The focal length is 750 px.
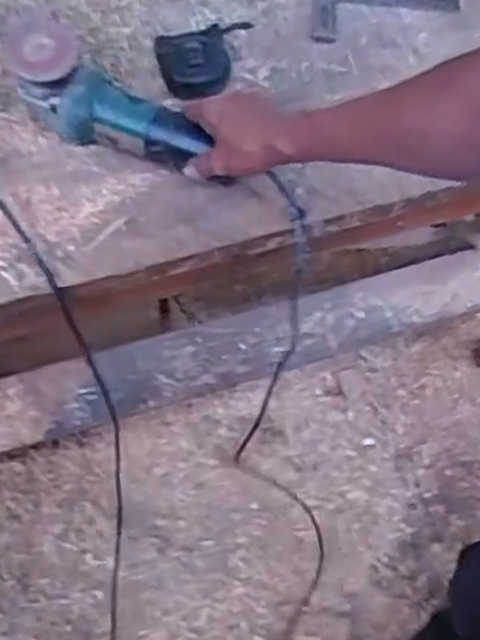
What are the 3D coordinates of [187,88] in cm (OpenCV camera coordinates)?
(-6.2, -27.7, 89.1)

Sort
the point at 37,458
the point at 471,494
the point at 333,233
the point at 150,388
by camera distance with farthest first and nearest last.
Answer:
1. the point at 471,494
2. the point at 37,458
3. the point at 150,388
4. the point at 333,233

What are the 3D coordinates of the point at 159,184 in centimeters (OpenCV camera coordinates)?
(-9.2, -15.6, 85.5)

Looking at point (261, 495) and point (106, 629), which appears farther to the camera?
point (261, 495)

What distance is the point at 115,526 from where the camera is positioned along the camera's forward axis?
137.1 cm

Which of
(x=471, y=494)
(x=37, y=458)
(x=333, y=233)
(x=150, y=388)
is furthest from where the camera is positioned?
(x=471, y=494)

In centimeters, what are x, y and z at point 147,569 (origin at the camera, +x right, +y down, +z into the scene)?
(-16.7, 45.0, 136.9)

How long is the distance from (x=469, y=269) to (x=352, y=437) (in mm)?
421

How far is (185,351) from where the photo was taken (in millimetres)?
1193

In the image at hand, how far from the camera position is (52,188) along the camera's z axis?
2.747 ft

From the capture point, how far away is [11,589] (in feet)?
3.81

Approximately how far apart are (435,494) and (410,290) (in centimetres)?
44.0

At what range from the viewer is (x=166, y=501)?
1.47 meters

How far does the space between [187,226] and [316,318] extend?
0.45 metres

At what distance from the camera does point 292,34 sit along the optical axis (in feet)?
3.13

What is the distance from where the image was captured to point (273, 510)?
1.50m

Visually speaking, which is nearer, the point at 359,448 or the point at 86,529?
the point at 86,529

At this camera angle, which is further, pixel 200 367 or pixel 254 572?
pixel 254 572

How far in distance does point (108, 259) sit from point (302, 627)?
876mm

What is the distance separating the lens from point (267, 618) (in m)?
1.38

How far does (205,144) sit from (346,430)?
2.757ft

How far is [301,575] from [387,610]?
0.535 ft

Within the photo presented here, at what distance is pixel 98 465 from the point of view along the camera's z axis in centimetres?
141.5
